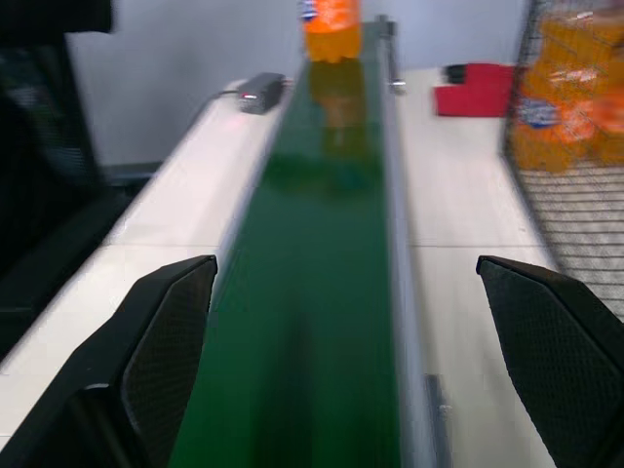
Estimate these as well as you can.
Operator: Which is nearest the camera out of the surface at (463, 83) and the surface at (541, 318)?
Robot: Comparing how far the surface at (463, 83) and the surface at (541, 318) are from the camera, the nearer is the surface at (541, 318).
Operator: Which is nearest the camera out of the bottle located at (330, 24) and the surface at (373, 435)?
Robot: Comparing how far the bottle located at (330, 24) and the surface at (373, 435) are from the camera, the nearer is the surface at (373, 435).
Operator: Which is nearest the camera out of the surface at (176, 290) and the surface at (223, 102)?
Robot: Comparing how far the surface at (176, 290) and the surface at (223, 102) are from the camera, the nearer is the surface at (176, 290).
Operator: Which is nearest the camera out of the surface at (584, 369) and the surface at (158, 244)?
Robot: Comparing how far the surface at (584, 369) and the surface at (158, 244) are from the camera, the nearer is the surface at (584, 369).
Operator: How far off is the surface at (463, 83) from the bottle located at (330, 24)? Answer in centimetres. Roughly is fine.
Robot: As the crow flies, the bottle located at (330, 24) to the surface at (463, 83) is 19 cm.
